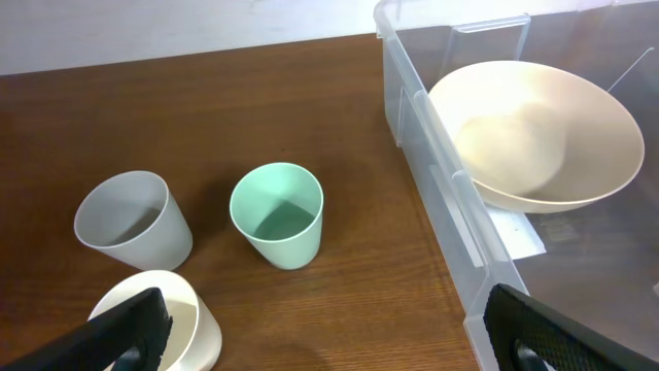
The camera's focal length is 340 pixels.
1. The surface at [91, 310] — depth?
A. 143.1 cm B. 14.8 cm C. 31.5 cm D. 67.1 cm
C.
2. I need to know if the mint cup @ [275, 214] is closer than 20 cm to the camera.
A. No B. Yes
A.
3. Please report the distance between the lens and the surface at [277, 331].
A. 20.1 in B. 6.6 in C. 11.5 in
C.
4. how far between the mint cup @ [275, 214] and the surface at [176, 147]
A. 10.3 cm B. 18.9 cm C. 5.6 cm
B.
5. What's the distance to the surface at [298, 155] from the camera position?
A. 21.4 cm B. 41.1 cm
B.
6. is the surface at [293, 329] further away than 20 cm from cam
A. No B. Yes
B.
